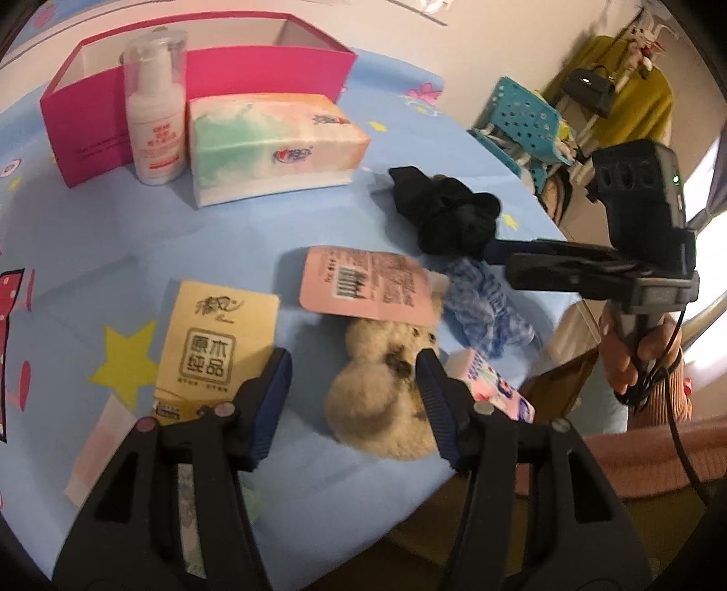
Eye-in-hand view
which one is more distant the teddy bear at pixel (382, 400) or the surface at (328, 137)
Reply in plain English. In this photo, of the teddy bear at pixel (382, 400) and the surface at (328, 137), the more distant one is the surface at (328, 137).
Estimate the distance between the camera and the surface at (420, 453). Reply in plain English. The photo places the surface at (420, 453) at a depth of 12 centimetres.
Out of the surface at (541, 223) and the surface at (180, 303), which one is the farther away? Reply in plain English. Of the two, the surface at (541, 223) and the surface at (180, 303), the farther is the surface at (541, 223).
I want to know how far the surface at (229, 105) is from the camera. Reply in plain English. The surface at (229, 105) sits 15 centimetres from the camera.
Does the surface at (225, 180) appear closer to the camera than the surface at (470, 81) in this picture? yes
